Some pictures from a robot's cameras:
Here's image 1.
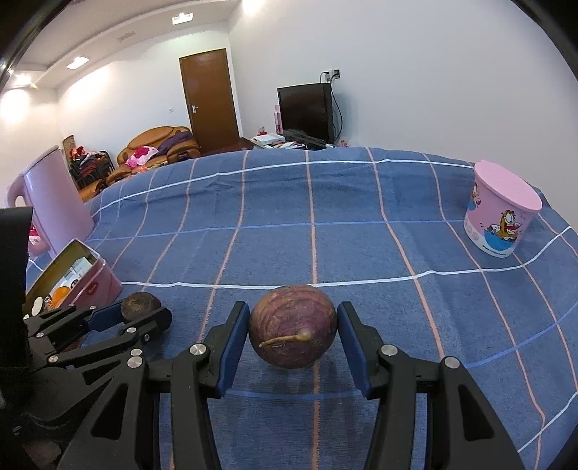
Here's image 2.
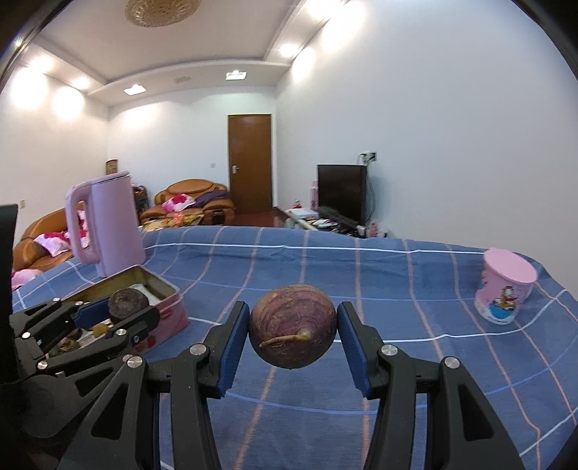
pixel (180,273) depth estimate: 384 mm
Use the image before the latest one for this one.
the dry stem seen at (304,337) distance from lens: 94 mm
